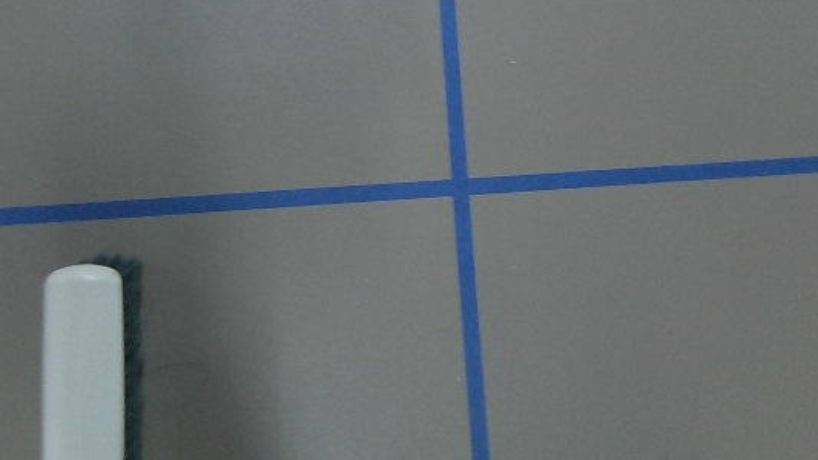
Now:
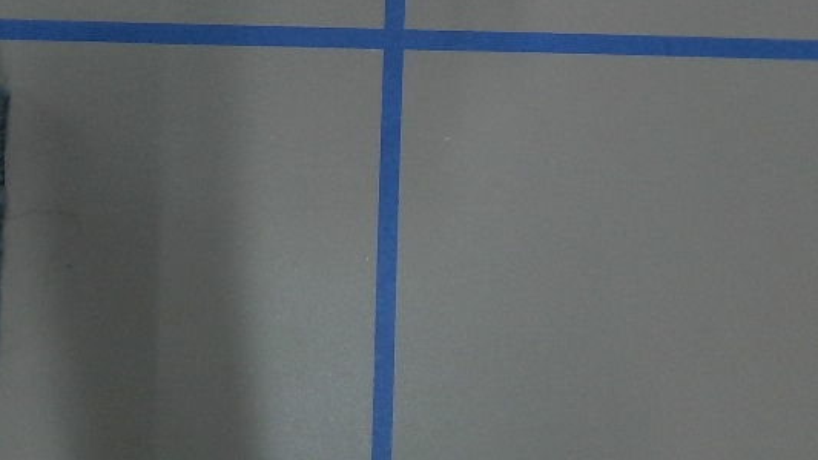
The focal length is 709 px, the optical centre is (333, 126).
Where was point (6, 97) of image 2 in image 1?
[139, 267]
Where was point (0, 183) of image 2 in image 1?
[139, 343]
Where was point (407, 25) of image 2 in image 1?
[470, 174]
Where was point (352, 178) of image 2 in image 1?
[438, 309]
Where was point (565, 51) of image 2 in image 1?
[601, 184]
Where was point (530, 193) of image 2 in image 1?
[588, 307]
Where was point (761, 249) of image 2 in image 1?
[783, 335]
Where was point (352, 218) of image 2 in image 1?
[441, 343]
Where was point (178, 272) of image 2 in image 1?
[297, 406]
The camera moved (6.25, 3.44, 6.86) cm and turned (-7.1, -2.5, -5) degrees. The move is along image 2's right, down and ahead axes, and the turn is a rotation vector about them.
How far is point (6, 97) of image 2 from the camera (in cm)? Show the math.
In image 1: (139, 267)
Lens distortion: small
Corrected for the turn = (139, 267) rotated by (7.1, 2.5, 5) degrees = (167, 161)
Parallax in x = 167 - 6 = 161 px
Pixels from centre = 167 - 333 = -166 px
Depth = (focal length · move right - pixels from centre · move ahead) / parallax = (709 · 6.25 - (-166) · 6.86) / 161 = (4431.25 - (-1138.76)) / 161 = 5570.01 / 161 = 34.6 cm
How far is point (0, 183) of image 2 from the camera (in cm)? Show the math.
In image 1: (139, 343)
Lens distortion: small
Corrected for the turn = (139, 343) rotated by (7.1, 2.5, 5) degrees = (163, 233)
Parallax in x = 163 - 0 = 163 px
Pixels from centre = 163 - 333 = -170 px
Depth = (focal length · move right - pixels from centre · move ahead) / parallax = (709 · 6.25 - (-170) · 6.86) / 163 = (4431.25 - (-1166.2)) / 163 = 5597.45 / 163 = 34.3 cm
